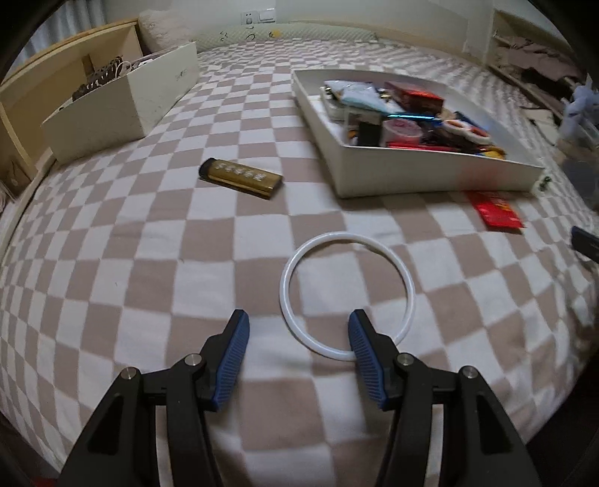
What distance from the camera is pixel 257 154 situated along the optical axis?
0.210 m

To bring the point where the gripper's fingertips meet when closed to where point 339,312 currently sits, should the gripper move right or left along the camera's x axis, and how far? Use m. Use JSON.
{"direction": "right", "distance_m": 0.023}

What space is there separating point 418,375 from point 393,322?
57mm

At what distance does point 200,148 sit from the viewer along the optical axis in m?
0.223

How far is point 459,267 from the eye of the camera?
0.136m

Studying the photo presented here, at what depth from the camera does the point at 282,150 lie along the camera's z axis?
21.4 cm

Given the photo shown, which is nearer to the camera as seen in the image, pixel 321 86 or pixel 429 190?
pixel 429 190

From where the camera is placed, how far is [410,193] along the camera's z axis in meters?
0.181

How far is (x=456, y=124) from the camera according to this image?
195 millimetres

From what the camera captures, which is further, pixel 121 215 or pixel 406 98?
pixel 406 98

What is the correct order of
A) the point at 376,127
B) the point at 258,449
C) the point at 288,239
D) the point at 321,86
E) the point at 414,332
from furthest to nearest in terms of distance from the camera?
the point at 321,86, the point at 376,127, the point at 288,239, the point at 414,332, the point at 258,449

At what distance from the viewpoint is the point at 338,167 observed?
15.8 centimetres

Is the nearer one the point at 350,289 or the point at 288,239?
the point at 350,289

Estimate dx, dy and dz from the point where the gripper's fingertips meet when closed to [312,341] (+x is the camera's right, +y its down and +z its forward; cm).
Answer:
(0.8, 0.8, -1.8)

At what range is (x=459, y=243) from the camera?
0.148 meters

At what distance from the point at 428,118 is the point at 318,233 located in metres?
0.214

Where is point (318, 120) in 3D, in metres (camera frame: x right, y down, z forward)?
(0.019, -0.119, 0.175)

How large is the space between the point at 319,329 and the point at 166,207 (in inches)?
6.07

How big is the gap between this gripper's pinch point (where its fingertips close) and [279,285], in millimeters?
21

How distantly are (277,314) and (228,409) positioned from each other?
58 mm

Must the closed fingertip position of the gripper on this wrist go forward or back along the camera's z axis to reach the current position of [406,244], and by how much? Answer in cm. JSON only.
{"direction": "forward", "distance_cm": 1.9}

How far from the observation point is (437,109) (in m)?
0.215

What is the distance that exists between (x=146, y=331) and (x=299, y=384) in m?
0.093

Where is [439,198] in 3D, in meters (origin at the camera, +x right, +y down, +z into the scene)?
(0.130, -0.054, 0.177)

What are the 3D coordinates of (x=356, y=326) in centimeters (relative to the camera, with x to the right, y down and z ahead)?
(2.8, 3.3, 10.3)

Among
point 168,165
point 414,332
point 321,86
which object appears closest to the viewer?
point 414,332

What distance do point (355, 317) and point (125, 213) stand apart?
206 millimetres
